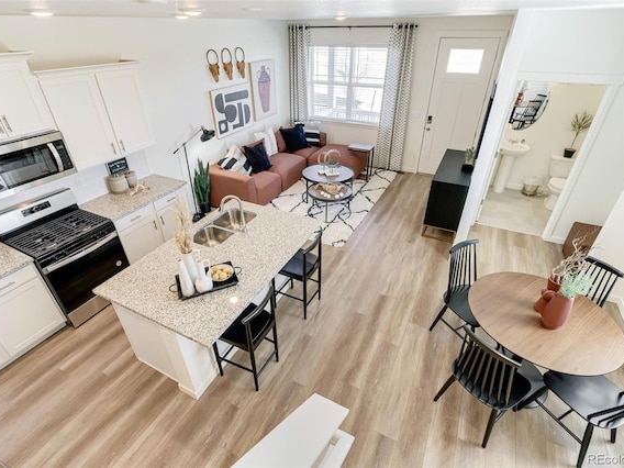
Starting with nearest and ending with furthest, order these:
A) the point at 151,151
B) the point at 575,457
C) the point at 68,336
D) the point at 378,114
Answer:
the point at 575,457
the point at 68,336
the point at 151,151
the point at 378,114

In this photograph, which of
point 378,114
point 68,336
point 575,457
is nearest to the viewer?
point 575,457

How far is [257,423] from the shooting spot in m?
2.49

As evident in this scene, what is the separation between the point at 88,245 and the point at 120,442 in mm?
1764

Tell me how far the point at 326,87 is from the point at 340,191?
9.87 ft

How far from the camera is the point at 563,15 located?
3557 millimetres

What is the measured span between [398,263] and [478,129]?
11.1 feet

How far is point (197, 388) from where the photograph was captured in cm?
260

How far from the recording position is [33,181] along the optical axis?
2.88 meters

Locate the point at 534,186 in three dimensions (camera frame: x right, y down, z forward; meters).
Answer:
(3.93, -0.85, 5.76)

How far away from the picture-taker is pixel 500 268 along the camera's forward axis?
4.09m

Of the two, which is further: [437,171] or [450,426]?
[437,171]

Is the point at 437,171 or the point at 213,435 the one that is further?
the point at 437,171

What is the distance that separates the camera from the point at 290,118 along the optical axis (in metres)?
7.07

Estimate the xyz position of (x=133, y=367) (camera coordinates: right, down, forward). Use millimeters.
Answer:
(-1611, 1203, 2872)

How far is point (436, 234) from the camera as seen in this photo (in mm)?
4776

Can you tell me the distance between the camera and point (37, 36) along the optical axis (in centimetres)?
291

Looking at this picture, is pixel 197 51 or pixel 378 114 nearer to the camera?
pixel 197 51

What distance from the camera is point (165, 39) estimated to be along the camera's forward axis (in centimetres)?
403

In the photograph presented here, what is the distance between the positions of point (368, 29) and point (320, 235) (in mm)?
4728

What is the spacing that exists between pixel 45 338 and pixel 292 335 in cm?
242

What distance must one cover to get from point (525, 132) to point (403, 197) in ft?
7.49

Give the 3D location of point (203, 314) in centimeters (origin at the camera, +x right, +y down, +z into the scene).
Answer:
(-76, 57, 224)
